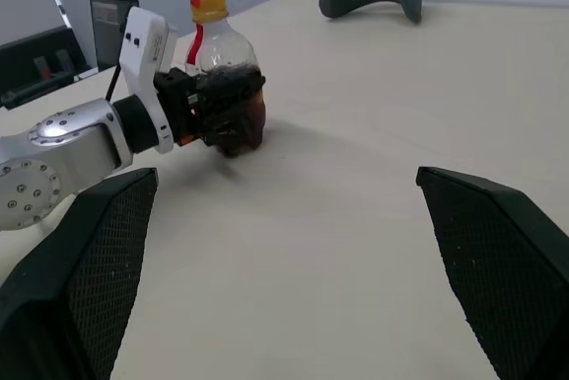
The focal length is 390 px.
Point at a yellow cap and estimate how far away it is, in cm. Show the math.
Position in the image: (208, 2)
Edge pixels: (191, 8), (225, 2)
Apparent span = sqrt((225 - 191)**2 + (8 - 2)**2) = 35 px
Physical span ~ 2.9 cm
Depth = focal length * physical span / apparent span = 390 * 2.9 / 35 = 32.3 cm
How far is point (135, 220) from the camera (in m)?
0.085
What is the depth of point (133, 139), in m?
0.313
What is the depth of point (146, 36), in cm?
28.0
